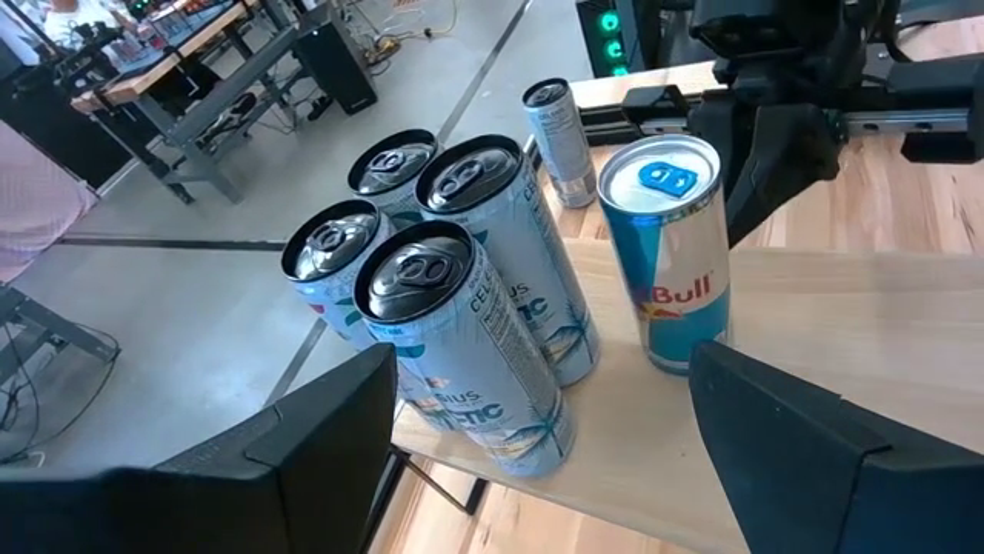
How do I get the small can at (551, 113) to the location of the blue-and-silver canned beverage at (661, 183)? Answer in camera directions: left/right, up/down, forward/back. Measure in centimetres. right by 0.9, down by 14.5, back by 34.0
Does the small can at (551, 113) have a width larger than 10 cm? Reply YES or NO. NO.
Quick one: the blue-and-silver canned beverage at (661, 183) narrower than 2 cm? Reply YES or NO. NO.
